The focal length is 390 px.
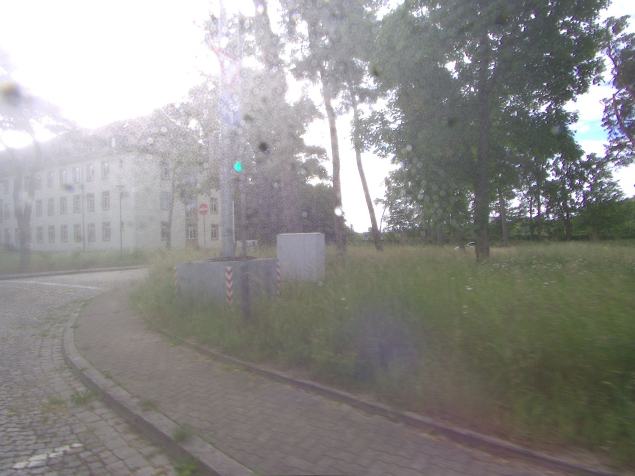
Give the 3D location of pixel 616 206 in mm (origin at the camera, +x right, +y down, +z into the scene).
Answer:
(61079, -6071, 81152)

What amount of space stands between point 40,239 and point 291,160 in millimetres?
56641

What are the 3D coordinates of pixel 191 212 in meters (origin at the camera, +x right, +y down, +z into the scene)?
(-16.33, -3.24, 50.21)

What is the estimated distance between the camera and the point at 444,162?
1638 cm

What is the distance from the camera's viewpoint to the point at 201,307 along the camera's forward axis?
6278mm

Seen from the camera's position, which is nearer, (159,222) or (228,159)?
(228,159)

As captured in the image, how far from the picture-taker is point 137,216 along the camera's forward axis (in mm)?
43108

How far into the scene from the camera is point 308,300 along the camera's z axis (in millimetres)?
5620

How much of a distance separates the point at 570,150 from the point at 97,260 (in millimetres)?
27530

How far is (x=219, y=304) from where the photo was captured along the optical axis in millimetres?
6418

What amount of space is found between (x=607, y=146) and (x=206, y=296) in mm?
53617

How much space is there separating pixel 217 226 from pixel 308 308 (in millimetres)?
51032

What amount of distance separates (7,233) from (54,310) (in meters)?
61.7

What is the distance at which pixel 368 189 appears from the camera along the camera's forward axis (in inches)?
1283

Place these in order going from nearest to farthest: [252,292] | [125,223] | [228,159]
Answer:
[252,292], [228,159], [125,223]

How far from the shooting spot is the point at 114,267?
1021 inches

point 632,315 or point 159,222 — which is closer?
point 632,315

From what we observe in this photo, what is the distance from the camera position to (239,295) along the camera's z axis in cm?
646

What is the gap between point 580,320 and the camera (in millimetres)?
3796

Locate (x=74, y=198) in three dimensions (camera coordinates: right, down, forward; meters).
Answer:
(-30.92, -4.86, 48.83)

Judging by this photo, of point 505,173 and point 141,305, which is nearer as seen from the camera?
point 141,305

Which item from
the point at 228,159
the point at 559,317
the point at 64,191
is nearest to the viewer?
the point at 559,317

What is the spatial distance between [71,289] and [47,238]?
4682 cm
